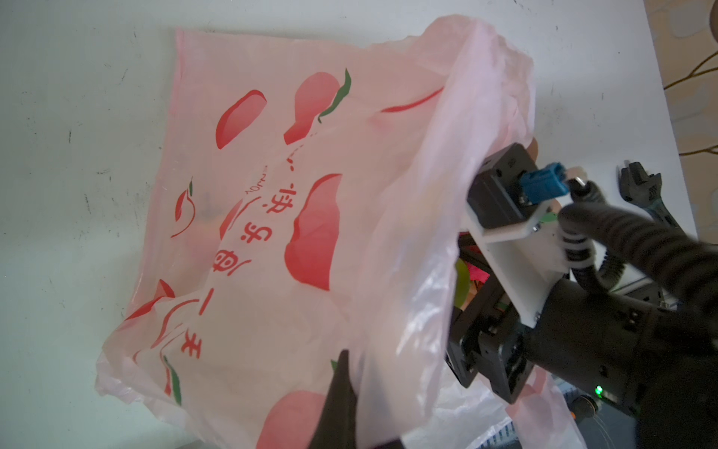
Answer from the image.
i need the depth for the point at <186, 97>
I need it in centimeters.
Somewhere near 29.0 centimeters.

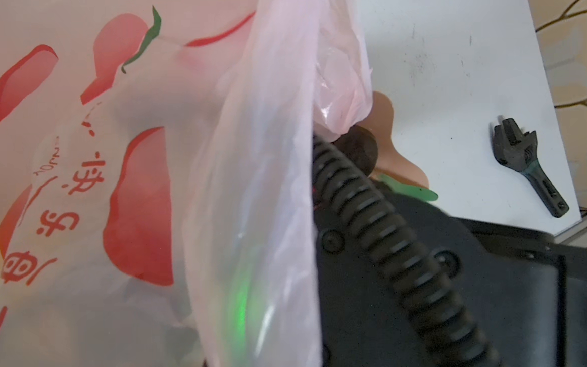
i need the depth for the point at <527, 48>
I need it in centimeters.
Somewhere near 68.9 centimeters.

